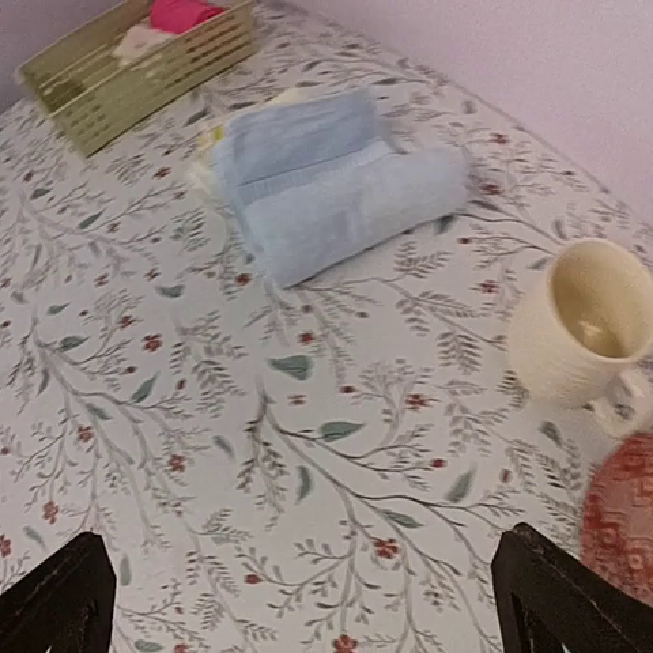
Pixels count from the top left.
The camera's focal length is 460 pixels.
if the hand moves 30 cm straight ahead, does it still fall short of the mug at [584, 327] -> no
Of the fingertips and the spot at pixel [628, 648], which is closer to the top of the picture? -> the fingertips
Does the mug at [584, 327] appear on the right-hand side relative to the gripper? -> yes
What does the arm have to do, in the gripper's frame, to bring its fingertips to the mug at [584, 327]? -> right by 21.8 cm; down by 4.7 cm; forward by 21.4 cm
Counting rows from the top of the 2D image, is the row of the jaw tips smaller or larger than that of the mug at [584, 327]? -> larger
